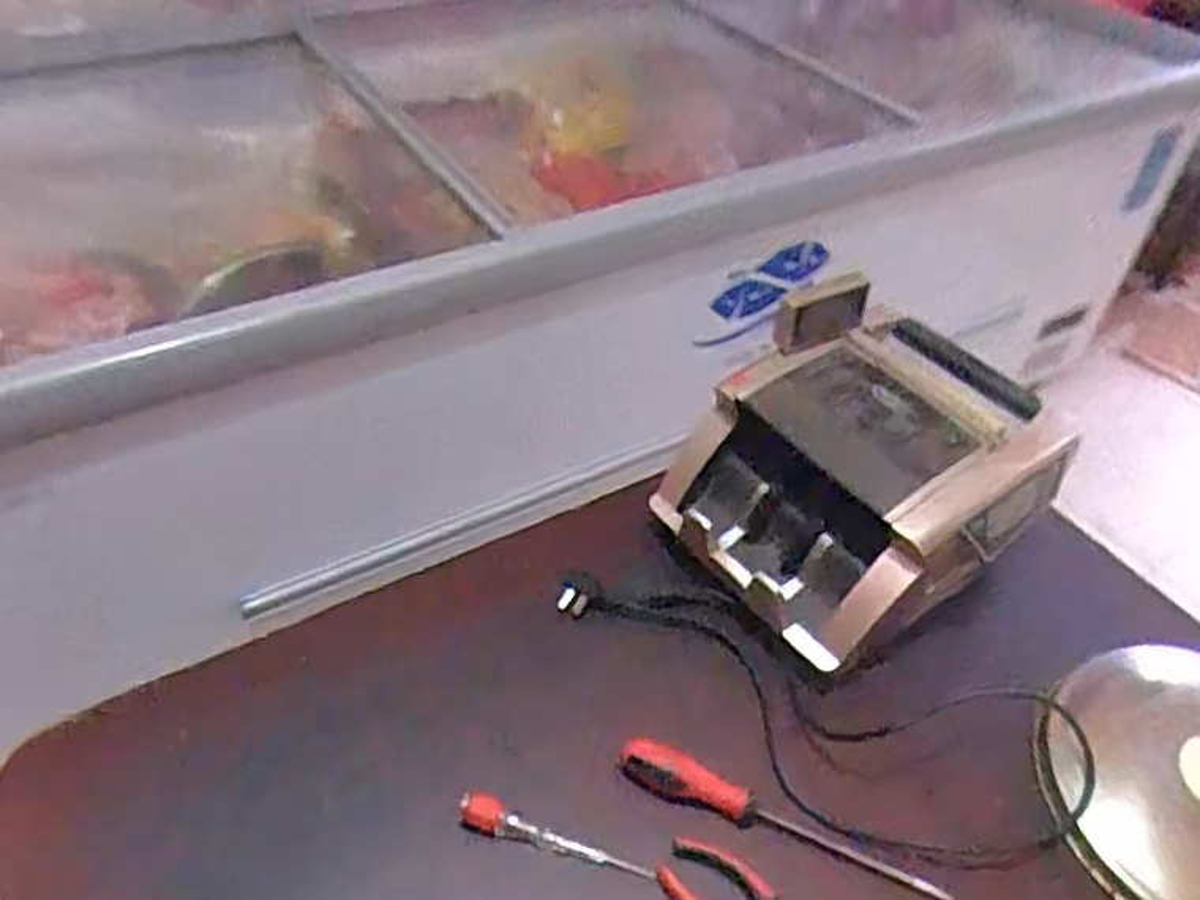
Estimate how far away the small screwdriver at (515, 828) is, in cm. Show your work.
Opposite edges: (460, 799), (649, 880)
Physical span across the line of sight ≈ 15.3 cm
Span in pixels = √((649 - 460)² + (880 - 799)²) = 206 px
Focal length ≈ 910 px
Distance = focal length × physical span / span in pixels = 910 × 15.3 / 206 = 67.6 cm
